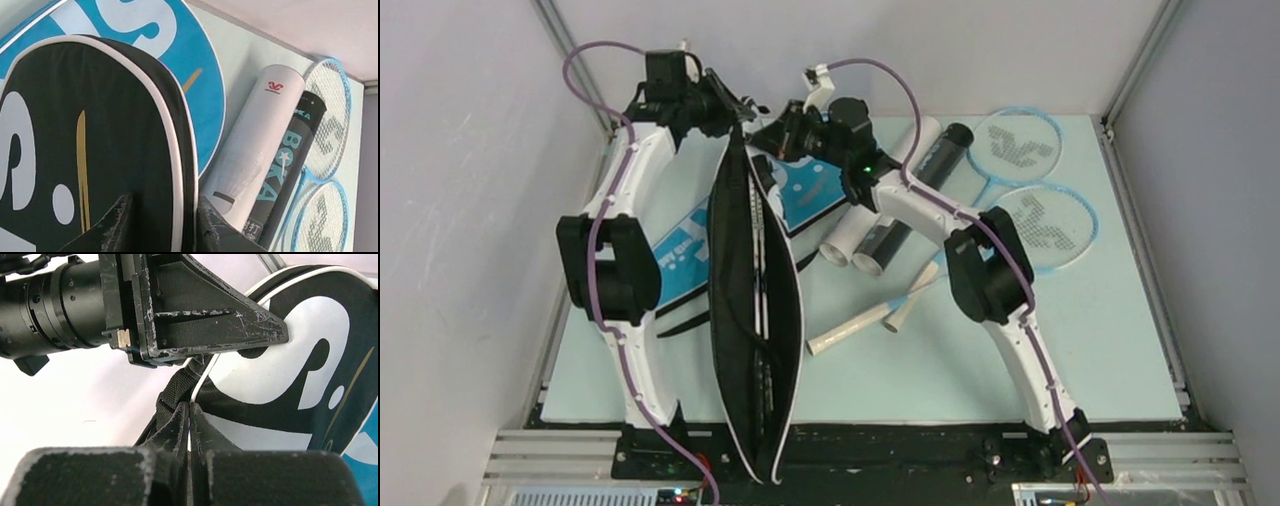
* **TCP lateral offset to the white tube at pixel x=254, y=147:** 10.8 cm to the right
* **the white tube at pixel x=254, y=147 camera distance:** 44.7 cm
